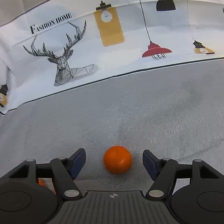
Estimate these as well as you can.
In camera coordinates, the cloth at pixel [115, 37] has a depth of 14.1 inches.
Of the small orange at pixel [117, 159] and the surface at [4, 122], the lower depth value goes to the small orange at pixel [117, 159].
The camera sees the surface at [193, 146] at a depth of 6.8 inches.
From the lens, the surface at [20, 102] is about 13.6 inches away.
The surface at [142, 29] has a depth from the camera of 13.6 inches.
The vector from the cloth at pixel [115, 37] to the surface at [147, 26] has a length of 3.8 inches.
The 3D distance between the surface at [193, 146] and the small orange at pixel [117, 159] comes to 4.2 inches.
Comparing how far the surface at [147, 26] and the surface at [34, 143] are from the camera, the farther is the surface at [147, 26].
